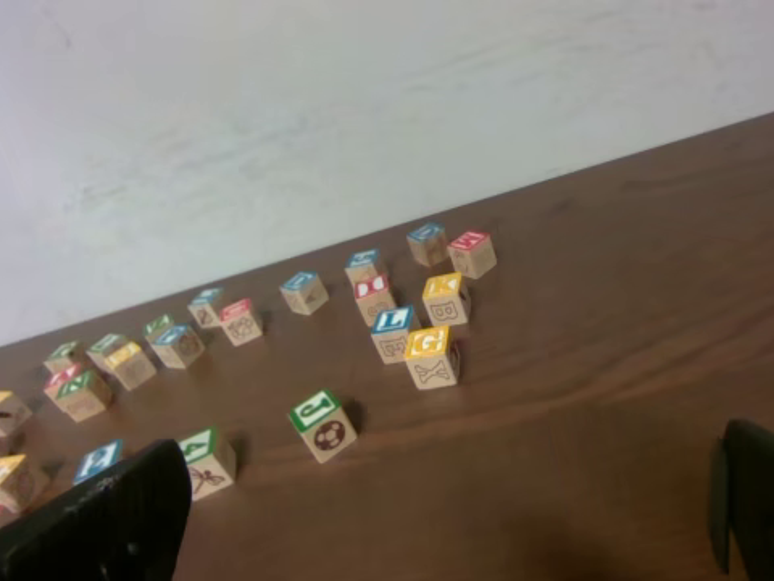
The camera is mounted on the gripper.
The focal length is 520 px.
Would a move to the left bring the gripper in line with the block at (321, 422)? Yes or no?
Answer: yes
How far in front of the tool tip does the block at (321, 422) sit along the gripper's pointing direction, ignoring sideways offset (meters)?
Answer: about 0.192 meters
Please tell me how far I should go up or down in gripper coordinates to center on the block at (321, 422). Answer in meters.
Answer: down 0.142 meters
